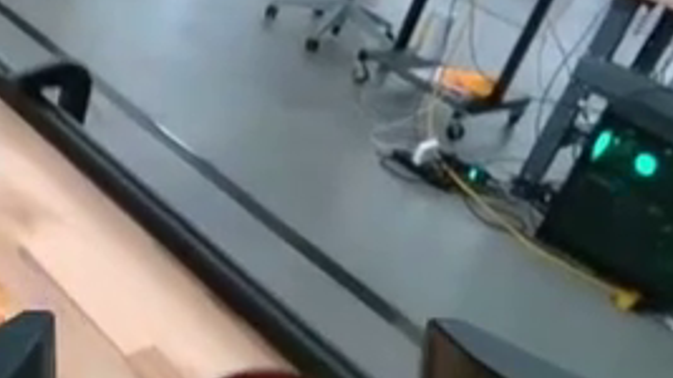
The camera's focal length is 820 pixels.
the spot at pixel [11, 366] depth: 0.08 meters.
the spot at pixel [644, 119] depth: 2.82 meters.
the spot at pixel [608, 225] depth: 2.91 meters.
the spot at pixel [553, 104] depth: 3.30 meters.
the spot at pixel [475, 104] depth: 3.49 meters.
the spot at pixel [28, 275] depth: 0.49 meters.
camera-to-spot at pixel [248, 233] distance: 2.39 meters.
